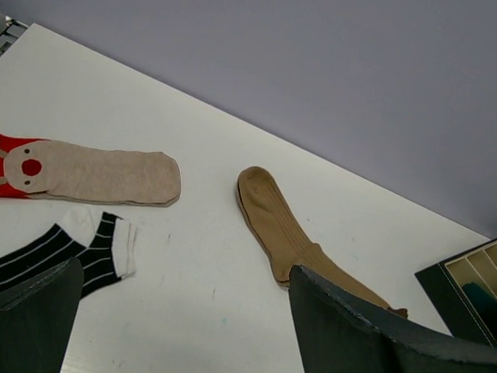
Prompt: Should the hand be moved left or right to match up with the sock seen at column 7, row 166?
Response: Left

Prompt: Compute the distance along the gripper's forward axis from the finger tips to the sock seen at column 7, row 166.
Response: About 23.1 centimeters

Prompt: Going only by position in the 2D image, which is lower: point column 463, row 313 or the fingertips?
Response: Point column 463, row 313

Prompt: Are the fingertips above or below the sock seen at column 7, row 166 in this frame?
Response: Below

